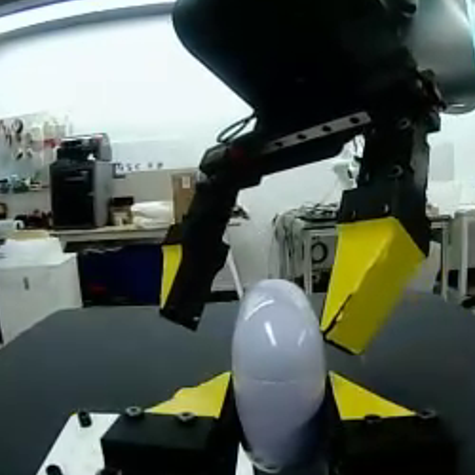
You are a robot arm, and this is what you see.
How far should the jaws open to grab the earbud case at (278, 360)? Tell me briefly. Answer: Roughly 0.024 m.
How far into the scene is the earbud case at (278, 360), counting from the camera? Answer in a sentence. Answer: It's roughly 0.096 m from the lens.
